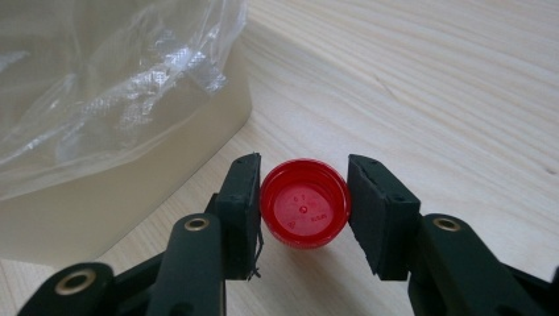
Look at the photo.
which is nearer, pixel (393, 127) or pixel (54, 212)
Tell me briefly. Pixel (54, 212), I think.
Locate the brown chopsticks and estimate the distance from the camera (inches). I can't see the brown chopsticks here.
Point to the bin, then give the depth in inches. (133, 191), 5.1 inches
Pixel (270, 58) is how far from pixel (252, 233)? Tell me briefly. 6.0 inches
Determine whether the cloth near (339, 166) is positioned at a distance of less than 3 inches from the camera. I don't see any cloth in this image.
